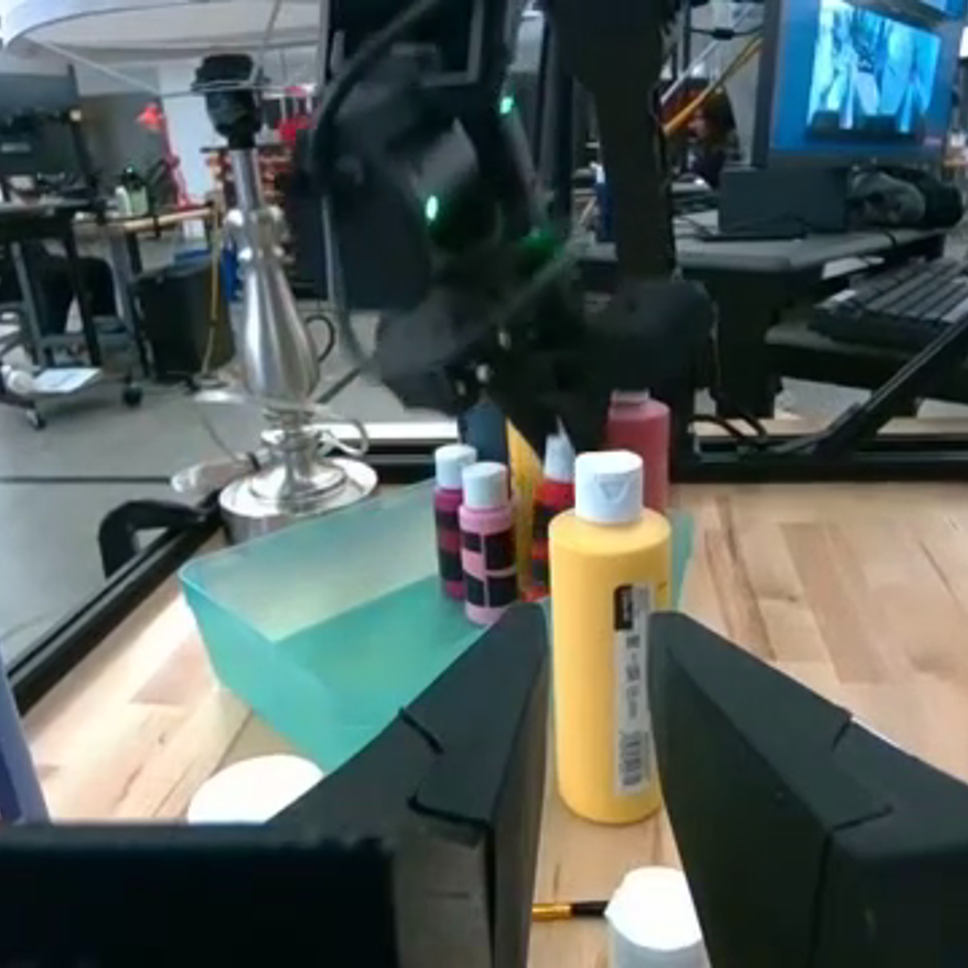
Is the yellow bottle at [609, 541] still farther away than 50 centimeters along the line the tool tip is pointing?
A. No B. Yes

A.

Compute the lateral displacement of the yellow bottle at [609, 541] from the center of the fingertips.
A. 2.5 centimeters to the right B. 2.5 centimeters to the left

A.

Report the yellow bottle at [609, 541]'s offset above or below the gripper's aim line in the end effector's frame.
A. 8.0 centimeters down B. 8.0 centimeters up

A.

